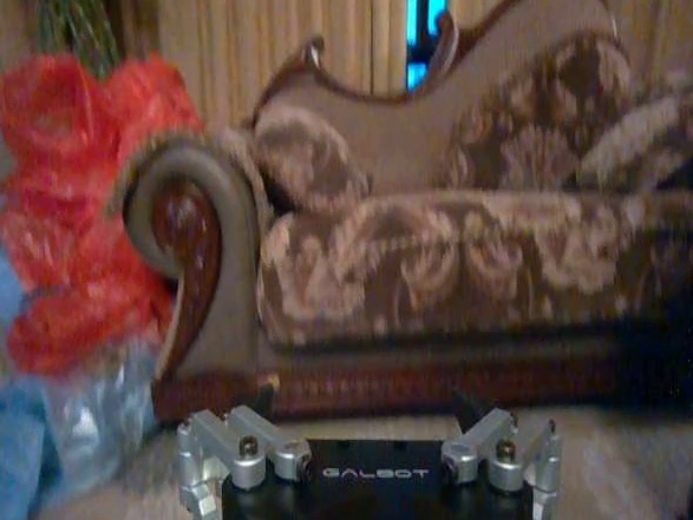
[INFO] point x=682, y=106 depth value (centimeters): 121
[INFO] point x=27, y=195 depth (from camera) (centimeters): 113
[INFO] depth of point x=449, y=225 (centimeters): 90
[INFO] estimated depth of point x=260, y=206 (centimeters): 95
